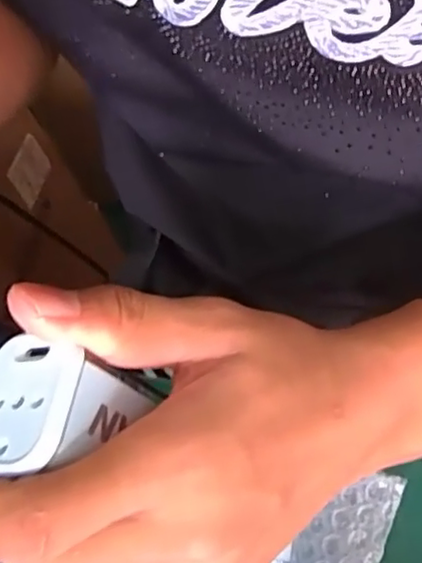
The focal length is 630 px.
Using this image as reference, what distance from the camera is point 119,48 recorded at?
27.6cm

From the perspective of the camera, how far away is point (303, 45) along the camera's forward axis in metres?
0.208

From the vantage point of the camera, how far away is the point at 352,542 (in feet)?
0.870

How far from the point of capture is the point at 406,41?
19.0 centimetres

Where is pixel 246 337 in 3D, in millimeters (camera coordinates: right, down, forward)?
(12, 17, 194)

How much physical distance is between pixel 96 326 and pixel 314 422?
0.245 ft

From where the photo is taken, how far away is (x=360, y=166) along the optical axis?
0.833 feet

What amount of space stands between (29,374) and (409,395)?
122 millimetres

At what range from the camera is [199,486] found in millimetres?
168

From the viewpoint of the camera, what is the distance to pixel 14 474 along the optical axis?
0.537 ft

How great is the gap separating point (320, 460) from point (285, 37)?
0.459 ft

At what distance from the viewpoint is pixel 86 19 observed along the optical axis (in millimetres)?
273

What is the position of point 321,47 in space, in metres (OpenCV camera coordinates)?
(0.037, -0.076, 0.203)

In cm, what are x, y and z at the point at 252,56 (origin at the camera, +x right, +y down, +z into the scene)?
(1.6, -8.0, 22.5)

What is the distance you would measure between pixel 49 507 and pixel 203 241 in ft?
0.705

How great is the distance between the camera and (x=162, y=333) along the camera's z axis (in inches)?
7.28
